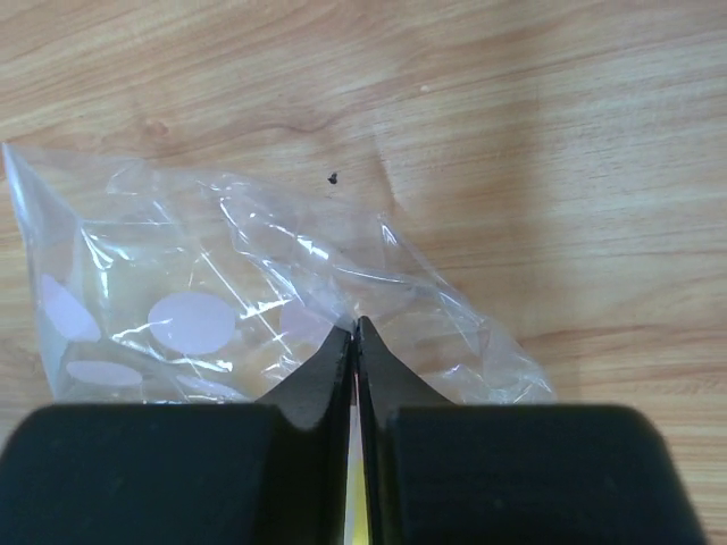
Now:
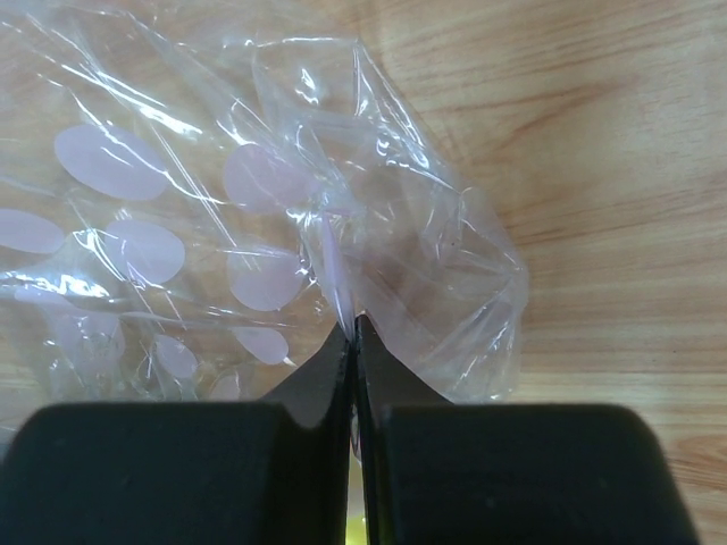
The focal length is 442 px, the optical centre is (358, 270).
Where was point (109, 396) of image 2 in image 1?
hidden
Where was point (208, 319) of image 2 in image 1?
hidden
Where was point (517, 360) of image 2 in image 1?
hidden
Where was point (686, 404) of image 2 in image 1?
hidden
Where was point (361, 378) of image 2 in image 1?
on the gripper
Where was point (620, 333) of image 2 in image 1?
hidden
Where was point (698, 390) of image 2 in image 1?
hidden
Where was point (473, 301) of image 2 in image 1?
hidden
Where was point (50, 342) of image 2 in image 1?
hidden
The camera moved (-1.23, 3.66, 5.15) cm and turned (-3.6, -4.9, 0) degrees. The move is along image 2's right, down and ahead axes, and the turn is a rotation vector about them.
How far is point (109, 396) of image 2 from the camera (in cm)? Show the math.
Same point in image 1: hidden, so can't triangulate
Depth by eye ~ 21.9 cm
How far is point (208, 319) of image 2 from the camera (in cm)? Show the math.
Same point in image 1: hidden, so can't triangulate
Depth by eye ~ 17.9 cm
